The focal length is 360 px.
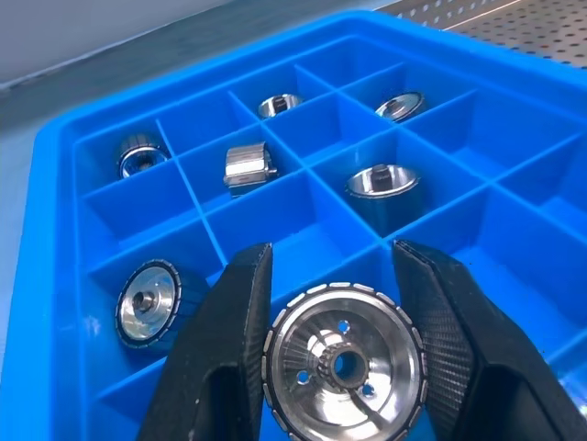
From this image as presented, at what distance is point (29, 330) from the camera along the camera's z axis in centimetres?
11.2

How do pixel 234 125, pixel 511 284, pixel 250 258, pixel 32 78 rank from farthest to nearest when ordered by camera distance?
pixel 32 78 → pixel 234 125 → pixel 511 284 → pixel 250 258

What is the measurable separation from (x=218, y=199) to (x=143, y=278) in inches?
3.09

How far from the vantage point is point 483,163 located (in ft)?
0.633

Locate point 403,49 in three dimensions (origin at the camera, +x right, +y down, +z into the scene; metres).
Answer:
(0.068, -0.107, 0.222)

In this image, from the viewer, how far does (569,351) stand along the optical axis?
8.8 centimetres

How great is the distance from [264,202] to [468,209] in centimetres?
8.6

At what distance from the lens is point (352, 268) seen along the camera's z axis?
0.111 meters

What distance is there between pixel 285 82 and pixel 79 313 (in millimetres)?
192

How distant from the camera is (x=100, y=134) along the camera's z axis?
22.5 cm

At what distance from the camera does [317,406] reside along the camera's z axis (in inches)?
3.57

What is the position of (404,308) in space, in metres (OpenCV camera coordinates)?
(0.038, 0.029, 0.122)

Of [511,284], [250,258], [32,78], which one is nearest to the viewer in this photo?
[250,258]

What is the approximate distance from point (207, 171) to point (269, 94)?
8.1 centimetres

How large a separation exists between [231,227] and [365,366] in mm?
94

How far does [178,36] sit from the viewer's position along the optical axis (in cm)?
49.9

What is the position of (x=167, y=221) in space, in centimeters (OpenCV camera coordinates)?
(-7.3, 0.0, 20.9)

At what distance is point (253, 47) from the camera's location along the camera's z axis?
246 millimetres

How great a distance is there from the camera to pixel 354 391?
0.301 feet

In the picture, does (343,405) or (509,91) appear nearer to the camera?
(343,405)

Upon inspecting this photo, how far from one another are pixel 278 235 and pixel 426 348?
0.329 feet

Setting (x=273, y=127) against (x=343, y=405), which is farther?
(x=273, y=127)

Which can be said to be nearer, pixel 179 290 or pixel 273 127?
pixel 179 290
